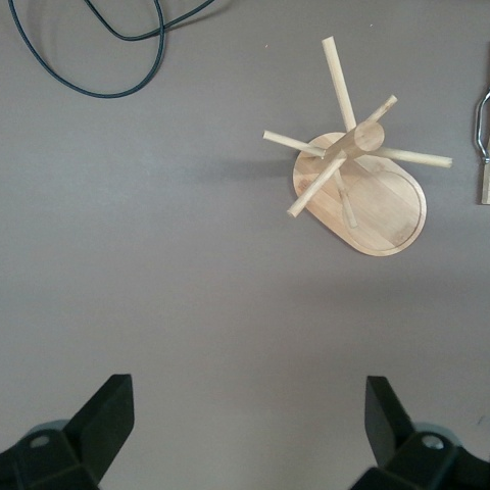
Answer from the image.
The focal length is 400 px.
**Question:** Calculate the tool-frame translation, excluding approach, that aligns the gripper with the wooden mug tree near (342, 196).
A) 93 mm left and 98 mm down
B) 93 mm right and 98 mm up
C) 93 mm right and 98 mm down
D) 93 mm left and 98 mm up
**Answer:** B)

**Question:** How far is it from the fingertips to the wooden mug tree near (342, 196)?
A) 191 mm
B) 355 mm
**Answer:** B)

